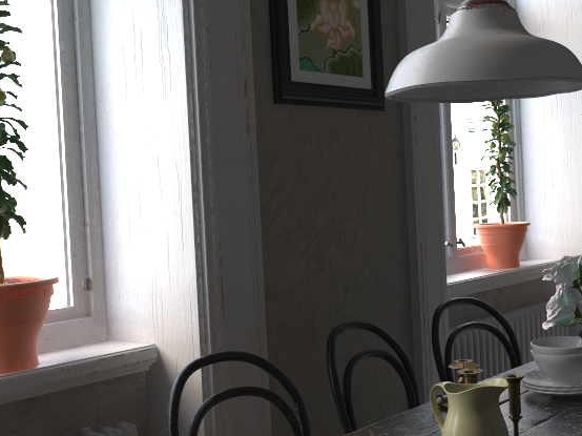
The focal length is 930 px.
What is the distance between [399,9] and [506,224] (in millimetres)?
1323

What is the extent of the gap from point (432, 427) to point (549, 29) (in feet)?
9.15

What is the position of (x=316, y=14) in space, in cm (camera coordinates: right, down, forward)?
(8, -61, 277)

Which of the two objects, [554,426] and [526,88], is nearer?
[526,88]

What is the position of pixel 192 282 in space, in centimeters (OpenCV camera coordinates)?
(-25, 16, 241)

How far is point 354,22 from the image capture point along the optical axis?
2.91 metres

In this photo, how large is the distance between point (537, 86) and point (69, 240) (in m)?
1.39

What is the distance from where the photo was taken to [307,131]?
2.74 meters

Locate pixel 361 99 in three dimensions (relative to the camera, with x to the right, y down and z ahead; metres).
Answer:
(0.22, -0.37, 2.91)

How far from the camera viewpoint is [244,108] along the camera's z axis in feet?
8.21

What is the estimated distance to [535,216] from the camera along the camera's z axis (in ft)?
14.7

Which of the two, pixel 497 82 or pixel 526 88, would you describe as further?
pixel 526 88

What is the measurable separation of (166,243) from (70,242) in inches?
12.0

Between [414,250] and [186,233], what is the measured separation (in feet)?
3.17

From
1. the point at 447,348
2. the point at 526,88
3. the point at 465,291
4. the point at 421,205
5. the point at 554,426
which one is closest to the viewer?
the point at 526,88

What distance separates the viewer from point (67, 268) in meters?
2.64

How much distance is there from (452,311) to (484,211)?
7804mm

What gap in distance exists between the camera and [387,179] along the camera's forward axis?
3.03m

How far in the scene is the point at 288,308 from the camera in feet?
8.73

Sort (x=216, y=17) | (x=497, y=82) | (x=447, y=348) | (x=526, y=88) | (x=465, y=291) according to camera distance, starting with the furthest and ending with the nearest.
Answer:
1. (x=465, y=291)
2. (x=447, y=348)
3. (x=216, y=17)
4. (x=526, y=88)
5. (x=497, y=82)

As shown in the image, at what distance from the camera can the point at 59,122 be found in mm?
2625

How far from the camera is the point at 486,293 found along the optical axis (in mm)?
3929

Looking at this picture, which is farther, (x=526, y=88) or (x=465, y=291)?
(x=465, y=291)
